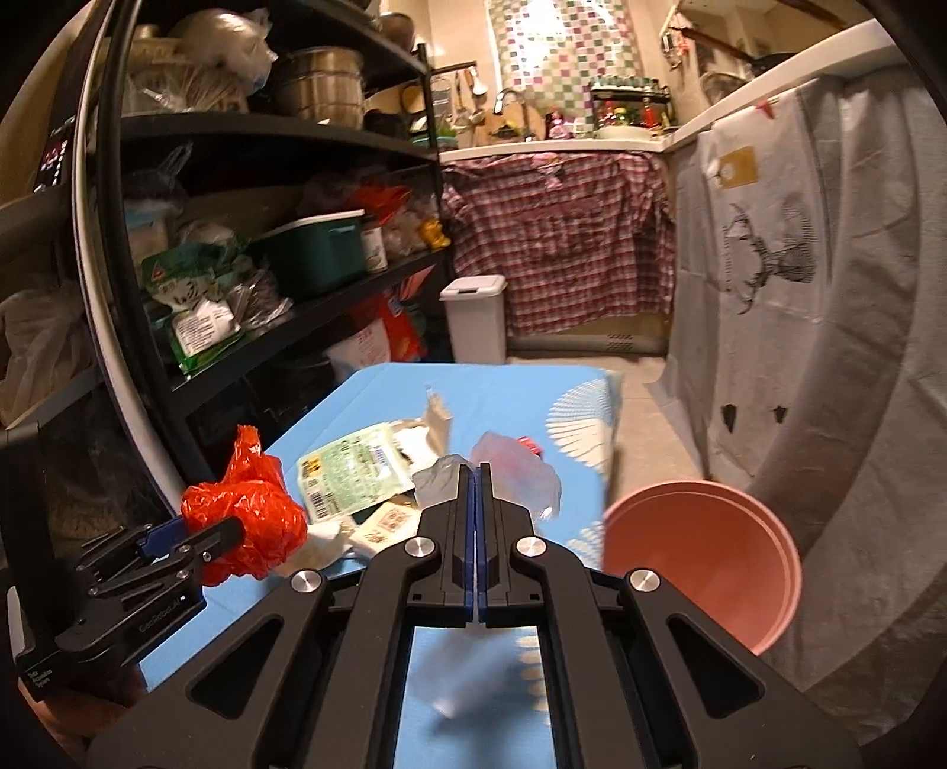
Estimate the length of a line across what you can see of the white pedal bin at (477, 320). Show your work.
Real size ≈ 19.5 cm
Edge pixels: (446, 319), (504, 319)
Size in the image = 504 − 446 = 58 px
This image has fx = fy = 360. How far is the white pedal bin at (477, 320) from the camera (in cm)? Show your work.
Distance = focal length × real size ÷ size in the image = 360 × 19.5 ÷ 58 = 121.0 cm
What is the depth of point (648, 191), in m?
0.974
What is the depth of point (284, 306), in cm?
60.3
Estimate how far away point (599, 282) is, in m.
1.202
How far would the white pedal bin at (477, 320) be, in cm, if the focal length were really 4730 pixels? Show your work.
Distance = focal length × real size ÷ size in the image = 4730 × 19.5 ÷ 58 = 1590.3 cm
